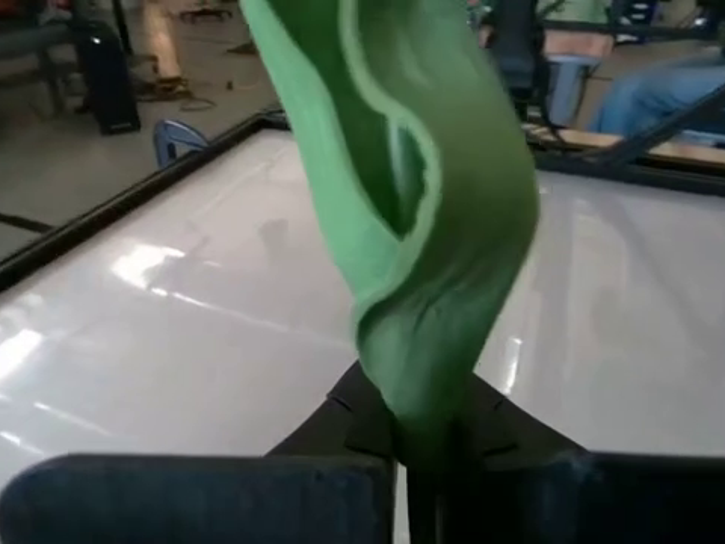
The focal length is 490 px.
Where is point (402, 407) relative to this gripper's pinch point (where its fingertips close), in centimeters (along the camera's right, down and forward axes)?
(-0.4, 0.1, -3.3)

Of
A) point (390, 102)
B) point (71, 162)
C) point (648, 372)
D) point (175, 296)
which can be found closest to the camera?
point (390, 102)

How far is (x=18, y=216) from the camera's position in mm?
2272

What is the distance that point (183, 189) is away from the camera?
60.1 cm

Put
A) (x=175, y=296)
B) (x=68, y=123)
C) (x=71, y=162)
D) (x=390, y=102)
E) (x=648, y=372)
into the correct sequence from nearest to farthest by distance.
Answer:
(x=390, y=102) < (x=648, y=372) < (x=175, y=296) < (x=71, y=162) < (x=68, y=123)

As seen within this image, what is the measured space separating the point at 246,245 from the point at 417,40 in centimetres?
45.4

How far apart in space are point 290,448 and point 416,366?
0.023 metres

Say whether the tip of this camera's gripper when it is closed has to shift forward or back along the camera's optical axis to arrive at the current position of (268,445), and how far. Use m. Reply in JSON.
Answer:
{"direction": "forward", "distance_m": 0.199}

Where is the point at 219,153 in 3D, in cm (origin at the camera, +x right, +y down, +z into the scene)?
(-20.0, -16.6, 68.5)

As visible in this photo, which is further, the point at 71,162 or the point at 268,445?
the point at 71,162

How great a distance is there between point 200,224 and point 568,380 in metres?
0.394

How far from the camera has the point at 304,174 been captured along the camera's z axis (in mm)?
631

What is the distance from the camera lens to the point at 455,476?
6.8cm

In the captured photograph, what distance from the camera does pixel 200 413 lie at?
1.077 feet

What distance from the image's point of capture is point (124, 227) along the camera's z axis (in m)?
0.527

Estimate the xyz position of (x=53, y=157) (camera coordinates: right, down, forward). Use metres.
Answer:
(-1.788, -0.661, 2.810)

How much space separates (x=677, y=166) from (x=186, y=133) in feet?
2.135

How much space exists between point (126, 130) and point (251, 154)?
116.08 inches

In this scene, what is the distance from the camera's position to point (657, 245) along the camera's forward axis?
0.503m

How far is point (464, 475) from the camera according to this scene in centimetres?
6.3

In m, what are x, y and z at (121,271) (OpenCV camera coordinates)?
(-0.228, -0.001, 0.461)

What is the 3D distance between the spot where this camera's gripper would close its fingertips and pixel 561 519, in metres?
0.069

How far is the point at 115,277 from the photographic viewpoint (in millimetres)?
455

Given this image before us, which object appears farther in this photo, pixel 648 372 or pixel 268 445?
pixel 648 372

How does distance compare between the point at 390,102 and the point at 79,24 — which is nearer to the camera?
the point at 390,102

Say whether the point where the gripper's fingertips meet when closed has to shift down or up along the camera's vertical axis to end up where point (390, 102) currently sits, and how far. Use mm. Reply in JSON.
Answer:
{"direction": "up", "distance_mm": 41}
